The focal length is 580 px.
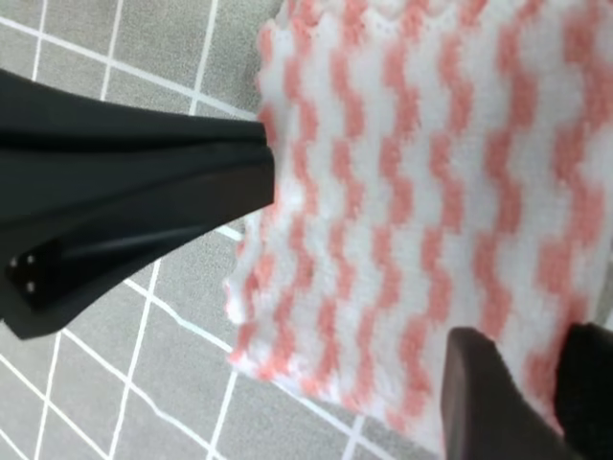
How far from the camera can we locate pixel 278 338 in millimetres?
178

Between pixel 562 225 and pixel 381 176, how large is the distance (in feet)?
0.156

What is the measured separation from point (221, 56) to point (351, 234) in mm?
76

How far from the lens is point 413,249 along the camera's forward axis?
15.4 cm

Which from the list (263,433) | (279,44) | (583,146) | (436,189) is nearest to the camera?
(583,146)

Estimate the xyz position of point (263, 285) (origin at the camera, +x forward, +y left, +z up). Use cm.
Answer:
(18.2, 1.0, -1.2)

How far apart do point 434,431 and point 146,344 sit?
12.0cm

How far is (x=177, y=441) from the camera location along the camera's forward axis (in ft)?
0.727

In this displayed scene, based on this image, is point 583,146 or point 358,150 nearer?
point 583,146

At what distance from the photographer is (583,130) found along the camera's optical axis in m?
0.128

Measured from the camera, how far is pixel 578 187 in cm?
12.9

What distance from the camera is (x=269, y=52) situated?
17.3 centimetres

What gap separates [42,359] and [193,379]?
9.8cm

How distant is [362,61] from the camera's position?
0.154 metres

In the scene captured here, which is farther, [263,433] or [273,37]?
[263,433]

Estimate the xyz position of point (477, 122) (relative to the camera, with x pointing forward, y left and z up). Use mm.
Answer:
(142, -44, 30)

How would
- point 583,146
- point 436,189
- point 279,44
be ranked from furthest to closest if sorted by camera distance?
point 279,44, point 436,189, point 583,146

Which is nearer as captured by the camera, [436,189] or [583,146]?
[583,146]

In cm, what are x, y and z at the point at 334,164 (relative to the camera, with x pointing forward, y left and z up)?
(16.5, -1.1, 2.4)

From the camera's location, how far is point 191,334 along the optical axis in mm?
212

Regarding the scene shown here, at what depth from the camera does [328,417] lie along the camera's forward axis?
0.181 m

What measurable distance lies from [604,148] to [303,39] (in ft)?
0.275

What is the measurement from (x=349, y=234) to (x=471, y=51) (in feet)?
0.185
